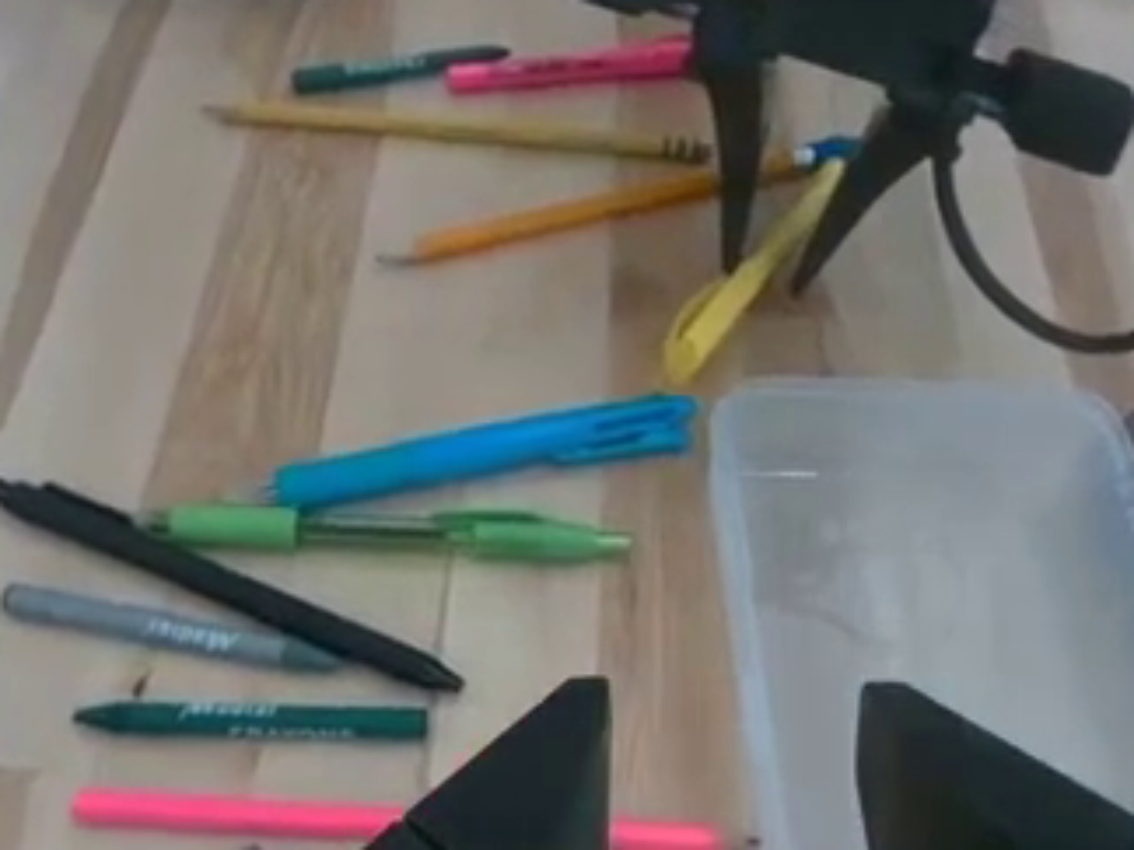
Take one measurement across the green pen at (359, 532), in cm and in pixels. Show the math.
True size ≈ 13.7 cm
Edges: (145, 527), (627, 539)
Size in the image = √((627 - 145)² + (539 - 527)²) = 482 px
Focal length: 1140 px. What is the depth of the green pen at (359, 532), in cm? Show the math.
Distance from the camera = focal length · true size / size in the image = 1140 · 13.7 / 482 = 32.4 cm
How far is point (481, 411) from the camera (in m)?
0.37
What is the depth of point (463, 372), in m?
0.37
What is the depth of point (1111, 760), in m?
0.33
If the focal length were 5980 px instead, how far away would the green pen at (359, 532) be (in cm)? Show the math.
Distance from the camera = focal length · true size / size in the image = 5980 · 13.7 / 482 = 170.0 cm
